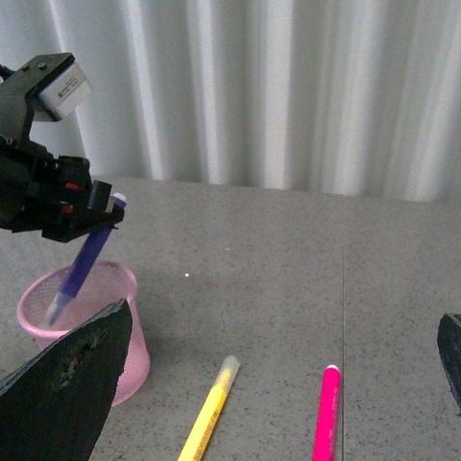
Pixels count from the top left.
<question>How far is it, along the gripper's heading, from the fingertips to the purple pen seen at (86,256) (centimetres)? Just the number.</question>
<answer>17.8</answer>
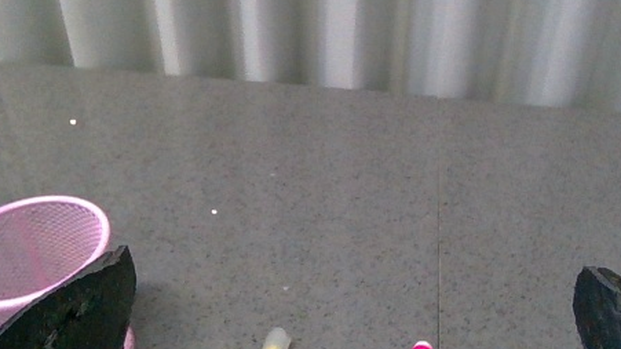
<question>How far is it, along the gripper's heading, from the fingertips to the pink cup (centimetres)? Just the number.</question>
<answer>19.0</answer>
